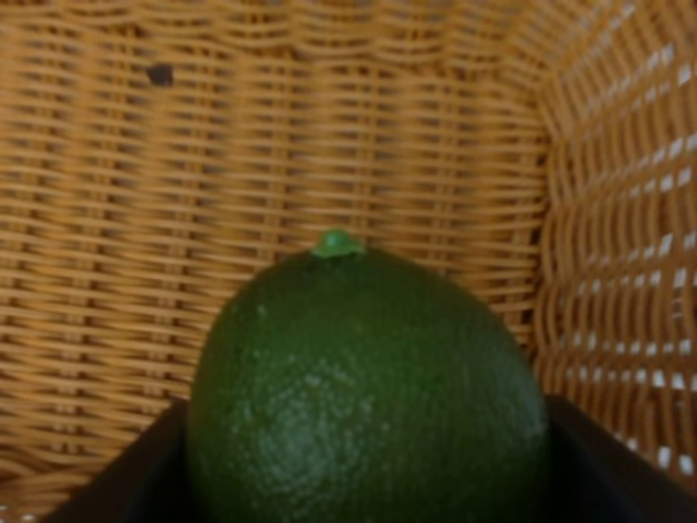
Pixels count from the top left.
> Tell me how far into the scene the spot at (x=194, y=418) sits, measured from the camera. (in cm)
Around 9.9 centimetres.
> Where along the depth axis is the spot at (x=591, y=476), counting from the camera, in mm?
Its depth is about 97 millimetres.
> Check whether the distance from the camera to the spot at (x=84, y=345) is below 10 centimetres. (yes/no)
No
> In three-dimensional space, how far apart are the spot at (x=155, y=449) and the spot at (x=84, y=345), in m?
I get 0.110 metres.
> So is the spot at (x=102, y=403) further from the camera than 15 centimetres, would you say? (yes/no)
Yes
